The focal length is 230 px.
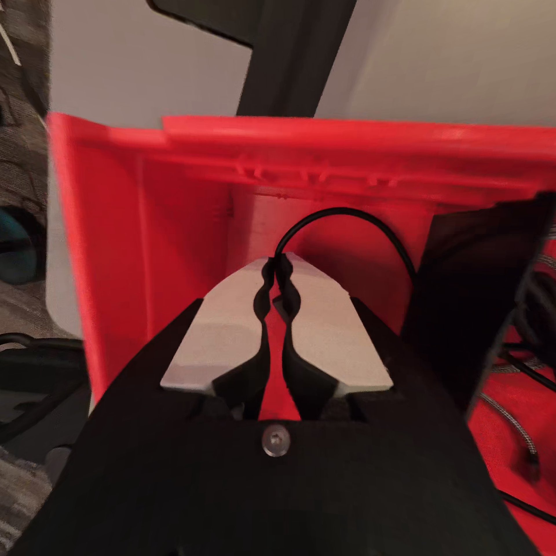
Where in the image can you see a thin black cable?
(340,212)

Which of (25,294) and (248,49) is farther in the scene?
(25,294)

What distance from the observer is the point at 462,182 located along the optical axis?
68 millimetres

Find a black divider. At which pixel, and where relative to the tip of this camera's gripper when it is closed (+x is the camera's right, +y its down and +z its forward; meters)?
(481, 285), offset (0.079, 0.014, -0.052)

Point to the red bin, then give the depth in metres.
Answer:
(180,240), 0.123 metres

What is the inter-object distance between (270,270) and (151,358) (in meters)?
0.07

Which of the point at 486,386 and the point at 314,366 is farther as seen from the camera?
the point at 486,386

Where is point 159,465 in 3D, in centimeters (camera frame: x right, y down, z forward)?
(-2.3, 3.6, 4.5)

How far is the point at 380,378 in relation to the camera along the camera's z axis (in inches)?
2.55

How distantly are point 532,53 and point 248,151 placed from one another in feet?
0.53

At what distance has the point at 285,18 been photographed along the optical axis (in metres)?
0.13

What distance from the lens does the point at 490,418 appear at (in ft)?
0.56

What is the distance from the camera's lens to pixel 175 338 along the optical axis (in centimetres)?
7.6

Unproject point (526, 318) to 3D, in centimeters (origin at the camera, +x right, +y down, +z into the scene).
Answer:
(11.4, 1.8, 10.7)

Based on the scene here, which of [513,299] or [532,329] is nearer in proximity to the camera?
[513,299]

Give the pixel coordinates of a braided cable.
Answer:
(511, 421)

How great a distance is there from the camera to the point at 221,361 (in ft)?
0.23

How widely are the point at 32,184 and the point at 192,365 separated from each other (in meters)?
1.51

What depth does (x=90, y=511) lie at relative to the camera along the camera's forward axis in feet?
0.13

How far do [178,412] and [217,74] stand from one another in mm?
182

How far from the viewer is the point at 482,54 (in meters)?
0.12
